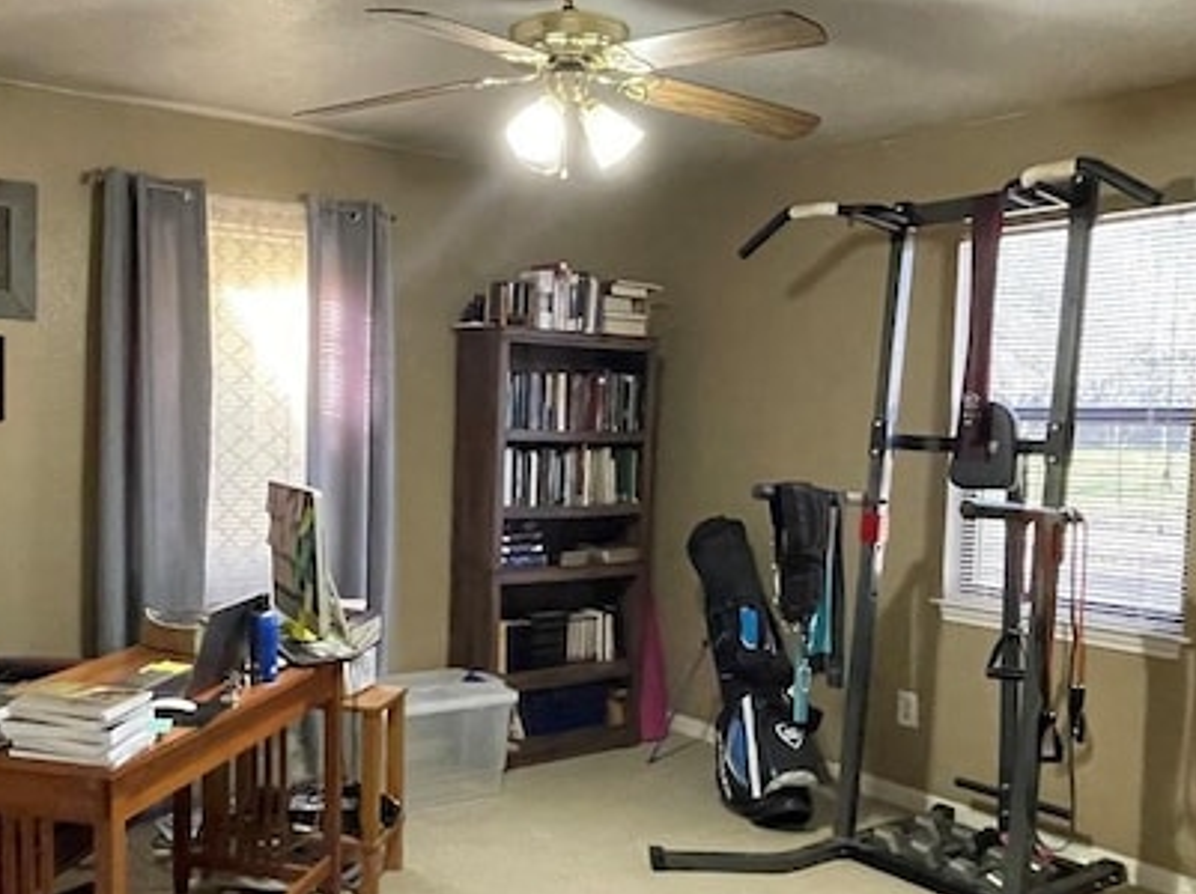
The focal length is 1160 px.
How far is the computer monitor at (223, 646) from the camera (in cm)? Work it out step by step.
Opposite edges: (267, 595), (187, 696)
True size ~ 29.8 cm
Size in the image = sqrt((267 - 187)**2 + (696 - 595)**2) = 129 px
Depth = focal length * true size / size in the image = 1160 * 29.8 / 129 = 268.0 cm
